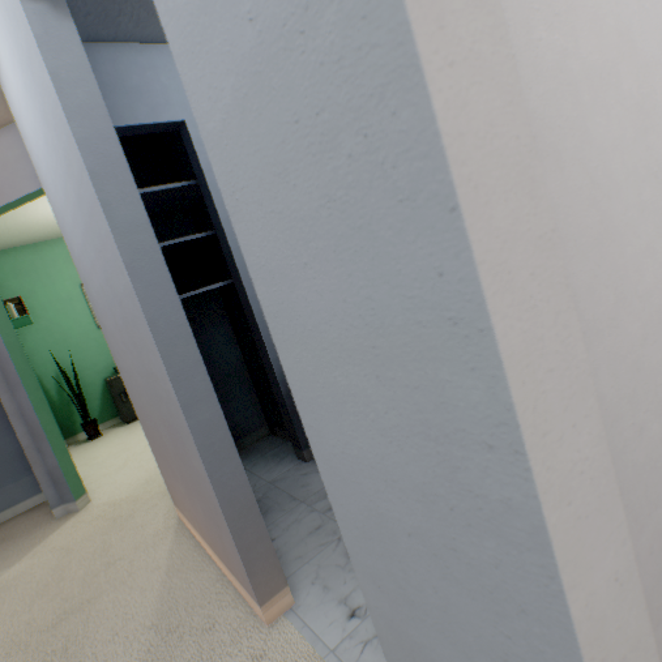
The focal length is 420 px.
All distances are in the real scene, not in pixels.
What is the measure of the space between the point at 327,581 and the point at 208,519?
20.4 inches

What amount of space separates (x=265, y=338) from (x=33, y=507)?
8.67 feet

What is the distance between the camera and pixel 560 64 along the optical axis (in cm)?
66

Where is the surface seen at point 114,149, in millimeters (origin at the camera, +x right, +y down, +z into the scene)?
(-660, -550, 1238)

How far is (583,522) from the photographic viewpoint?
382 millimetres

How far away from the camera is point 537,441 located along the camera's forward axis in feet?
1.14

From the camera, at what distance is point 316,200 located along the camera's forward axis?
1.41ft

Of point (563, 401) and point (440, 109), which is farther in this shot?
point (563, 401)

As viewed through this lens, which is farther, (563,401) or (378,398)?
(378,398)

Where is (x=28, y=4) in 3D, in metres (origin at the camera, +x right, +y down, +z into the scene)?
(-0.85, -0.91, 1.13)

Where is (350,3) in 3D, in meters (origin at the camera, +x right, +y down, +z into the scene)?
(0.01, -0.25, 0.32)

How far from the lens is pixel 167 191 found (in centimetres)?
238

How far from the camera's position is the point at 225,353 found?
3076 millimetres

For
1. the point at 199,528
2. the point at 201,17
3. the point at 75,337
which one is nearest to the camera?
the point at 201,17

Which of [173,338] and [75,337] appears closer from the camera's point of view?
[173,338]

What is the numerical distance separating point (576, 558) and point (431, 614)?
25 cm

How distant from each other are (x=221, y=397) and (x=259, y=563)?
173cm

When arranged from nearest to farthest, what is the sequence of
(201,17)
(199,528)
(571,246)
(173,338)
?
(201,17) < (571,246) < (173,338) < (199,528)

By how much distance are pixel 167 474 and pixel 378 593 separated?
1821 mm

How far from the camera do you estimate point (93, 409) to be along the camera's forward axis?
17.3ft

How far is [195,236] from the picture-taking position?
240 centimetres

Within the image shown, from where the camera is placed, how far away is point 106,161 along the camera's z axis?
1.22 m

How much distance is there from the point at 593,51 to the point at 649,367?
553 mm
